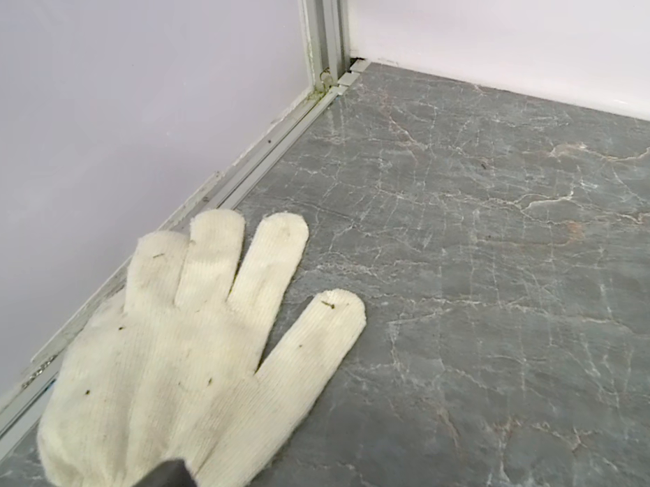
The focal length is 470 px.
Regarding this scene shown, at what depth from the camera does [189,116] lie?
36.9 cm

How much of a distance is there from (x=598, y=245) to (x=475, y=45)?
243 mm

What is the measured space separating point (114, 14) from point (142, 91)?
0.151ft

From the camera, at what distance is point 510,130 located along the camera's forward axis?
0.369 m

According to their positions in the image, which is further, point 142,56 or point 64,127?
point 142,56

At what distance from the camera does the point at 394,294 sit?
0.897 feet

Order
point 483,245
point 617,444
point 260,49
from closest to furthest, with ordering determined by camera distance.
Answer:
point 617,444, point 483,245, point 260,49

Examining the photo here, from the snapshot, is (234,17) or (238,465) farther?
(234,17)

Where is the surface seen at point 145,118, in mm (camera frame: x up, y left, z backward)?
(78, 112, -336)

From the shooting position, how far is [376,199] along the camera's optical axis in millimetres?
330

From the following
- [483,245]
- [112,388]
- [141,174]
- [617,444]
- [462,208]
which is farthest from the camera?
[141,174]

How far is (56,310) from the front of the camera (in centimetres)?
31.9

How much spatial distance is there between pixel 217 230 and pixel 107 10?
132 mm

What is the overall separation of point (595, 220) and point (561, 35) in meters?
0.190

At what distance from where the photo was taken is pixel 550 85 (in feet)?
1.356

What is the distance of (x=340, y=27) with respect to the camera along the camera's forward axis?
48.3cm

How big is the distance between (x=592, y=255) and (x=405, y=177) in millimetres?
140

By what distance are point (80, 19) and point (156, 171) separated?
0.332 feet

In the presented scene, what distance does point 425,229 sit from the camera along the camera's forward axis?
0.306m

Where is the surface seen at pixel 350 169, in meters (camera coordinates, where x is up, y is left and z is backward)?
(0.052, -0.023, -0.355)

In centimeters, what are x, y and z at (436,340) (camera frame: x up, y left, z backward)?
(-4.9, -6.2, -24.9)

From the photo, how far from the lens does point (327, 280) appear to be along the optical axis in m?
0.286

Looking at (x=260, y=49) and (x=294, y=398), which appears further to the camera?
(x=260, y=49)
